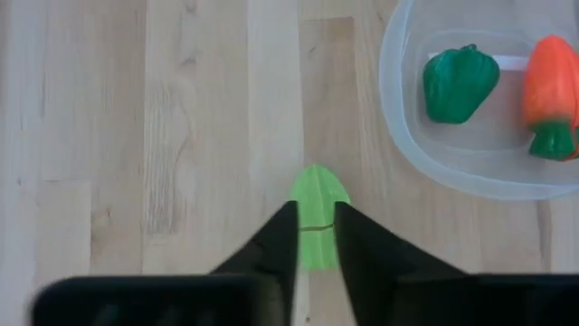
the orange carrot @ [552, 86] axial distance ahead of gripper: 4.7 inches.
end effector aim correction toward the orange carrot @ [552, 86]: Right: 7.0 inches / up: 1.5 inches.
